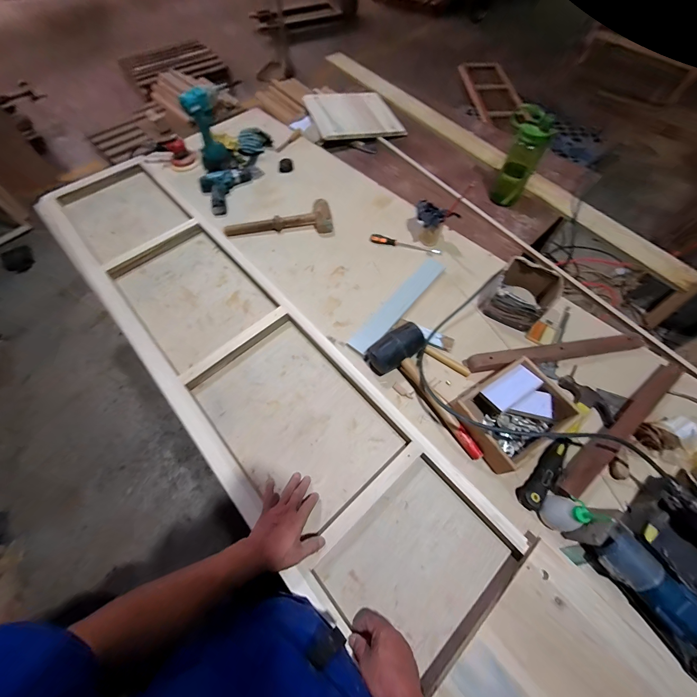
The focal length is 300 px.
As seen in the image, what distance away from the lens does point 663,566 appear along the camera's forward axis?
0.515 meters

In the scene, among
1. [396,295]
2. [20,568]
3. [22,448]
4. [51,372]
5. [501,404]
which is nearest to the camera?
[501,404]

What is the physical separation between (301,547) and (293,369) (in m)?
0.391

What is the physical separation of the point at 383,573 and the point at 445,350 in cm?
50.8

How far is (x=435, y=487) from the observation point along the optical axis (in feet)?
2.093

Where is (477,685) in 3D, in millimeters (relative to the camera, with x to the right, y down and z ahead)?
(201, 524, 465)

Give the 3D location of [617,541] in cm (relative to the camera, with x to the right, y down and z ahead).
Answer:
(47.2, 33.8, 52.3)

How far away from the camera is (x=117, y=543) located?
1230 millimetres

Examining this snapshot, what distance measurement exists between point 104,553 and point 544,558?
1.566 m

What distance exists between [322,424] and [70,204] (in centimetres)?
117.7

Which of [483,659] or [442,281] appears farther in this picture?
[442,281]

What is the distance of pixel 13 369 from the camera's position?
60.12 inches

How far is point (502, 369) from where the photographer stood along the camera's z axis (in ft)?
2.278

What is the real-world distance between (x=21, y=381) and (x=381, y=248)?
190.5 cm

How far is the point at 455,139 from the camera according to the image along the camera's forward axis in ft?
3.981

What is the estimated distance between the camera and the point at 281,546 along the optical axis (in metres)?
0.497

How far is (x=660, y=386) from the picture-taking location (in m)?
0.694

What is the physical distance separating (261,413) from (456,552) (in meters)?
0.505

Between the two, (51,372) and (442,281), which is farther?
(51,372)

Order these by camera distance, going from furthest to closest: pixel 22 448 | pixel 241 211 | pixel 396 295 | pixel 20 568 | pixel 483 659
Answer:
pixel 22 448 > pixel 20 568 > pixel 241 211 > pixel 396 295 > pixel 483 659

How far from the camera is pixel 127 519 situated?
1274 mm

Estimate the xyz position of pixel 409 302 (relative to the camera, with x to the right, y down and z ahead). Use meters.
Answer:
(0.171, -0.130, 0.836)
